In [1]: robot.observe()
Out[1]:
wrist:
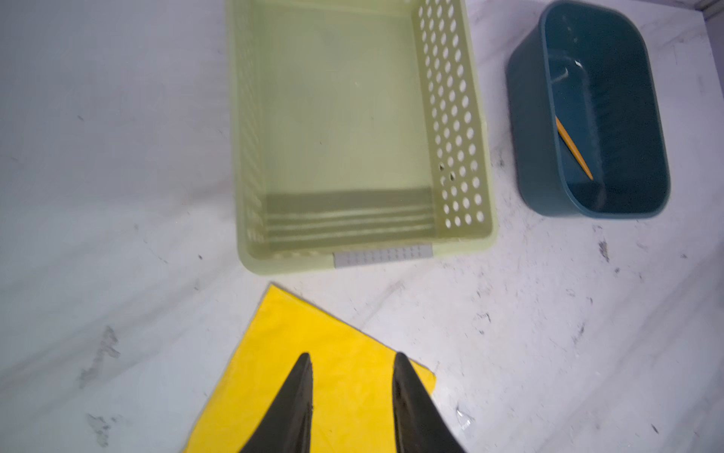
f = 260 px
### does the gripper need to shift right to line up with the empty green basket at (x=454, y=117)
yes

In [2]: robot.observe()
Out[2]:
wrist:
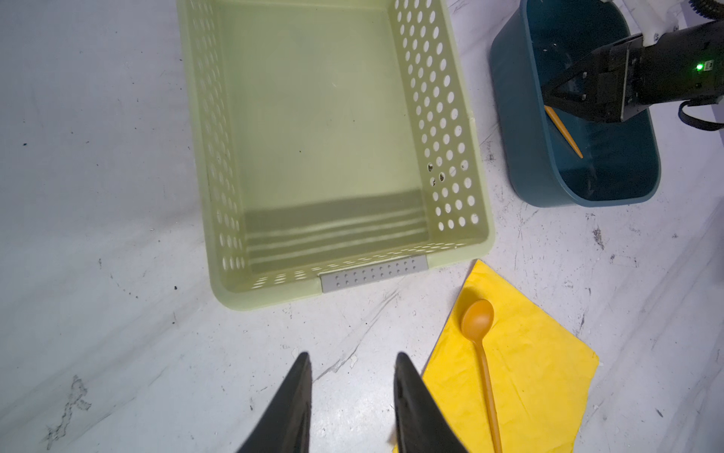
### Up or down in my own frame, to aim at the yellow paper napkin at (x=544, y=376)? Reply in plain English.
Needs to go down.

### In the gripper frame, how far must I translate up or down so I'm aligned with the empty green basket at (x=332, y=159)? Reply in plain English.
I'd say 2.5cm up.

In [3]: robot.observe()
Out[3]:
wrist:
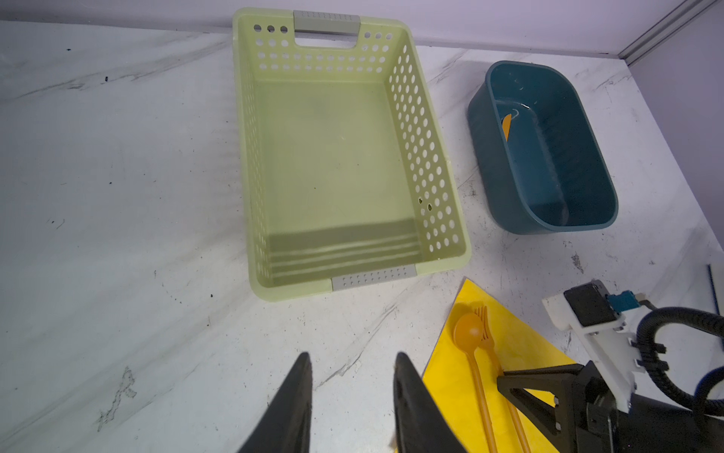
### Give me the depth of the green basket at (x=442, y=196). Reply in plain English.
It's about 28.5cm away.

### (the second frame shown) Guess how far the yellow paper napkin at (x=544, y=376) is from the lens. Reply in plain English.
Roughly 29.0cm from the viewpoint.

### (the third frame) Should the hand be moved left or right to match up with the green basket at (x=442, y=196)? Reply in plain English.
The green basket at (x=442, y=196)? right.

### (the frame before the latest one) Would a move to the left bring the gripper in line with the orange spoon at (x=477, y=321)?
no

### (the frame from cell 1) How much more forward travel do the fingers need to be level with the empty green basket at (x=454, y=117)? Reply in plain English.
21.3cm along the approach axis.

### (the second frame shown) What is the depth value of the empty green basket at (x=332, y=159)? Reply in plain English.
It's about 26.4cm away.

